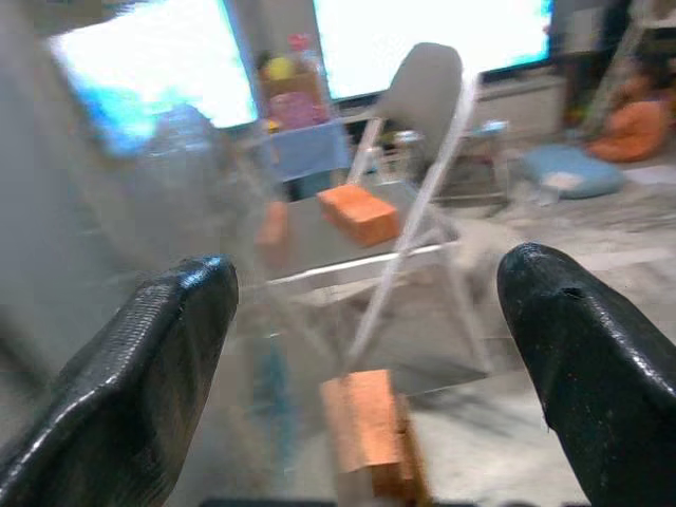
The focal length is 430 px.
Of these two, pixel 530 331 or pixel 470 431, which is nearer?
pixel 530 331

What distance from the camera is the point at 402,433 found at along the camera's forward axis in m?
0.85

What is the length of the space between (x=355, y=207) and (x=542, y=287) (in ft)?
2.77

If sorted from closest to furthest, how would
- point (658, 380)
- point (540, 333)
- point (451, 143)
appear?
point (658, 380), point (540, 333), point (451, 143)

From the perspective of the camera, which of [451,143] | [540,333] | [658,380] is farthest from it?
[451,143]

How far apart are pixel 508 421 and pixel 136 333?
1.01 metres

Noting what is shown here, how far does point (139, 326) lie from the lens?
66 millimetres

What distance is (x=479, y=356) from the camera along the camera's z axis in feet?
3.31

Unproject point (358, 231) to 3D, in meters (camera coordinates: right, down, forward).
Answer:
(0.033, -0.040, 0.879)

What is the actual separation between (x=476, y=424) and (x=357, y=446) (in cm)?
32.9

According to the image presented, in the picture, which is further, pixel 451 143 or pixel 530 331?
pixel 451 143

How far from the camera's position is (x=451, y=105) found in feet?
2.54

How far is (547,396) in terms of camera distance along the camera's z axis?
8.1 cm

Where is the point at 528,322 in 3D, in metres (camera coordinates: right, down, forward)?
(0.037, 0.014, 0.085)

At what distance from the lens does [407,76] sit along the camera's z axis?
0.96m

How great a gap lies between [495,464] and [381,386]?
0.921ft

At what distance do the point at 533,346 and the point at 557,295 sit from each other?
0.045 ft

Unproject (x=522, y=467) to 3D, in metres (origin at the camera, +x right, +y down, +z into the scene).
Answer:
(0.352, 0.423, 0.842)

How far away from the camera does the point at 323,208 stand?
1.02m

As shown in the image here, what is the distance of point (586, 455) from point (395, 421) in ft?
2.58

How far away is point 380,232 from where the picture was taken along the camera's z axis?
89.2cm

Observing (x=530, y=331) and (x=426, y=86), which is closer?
(x=530, y=331)

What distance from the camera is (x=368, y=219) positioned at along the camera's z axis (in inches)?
34.50
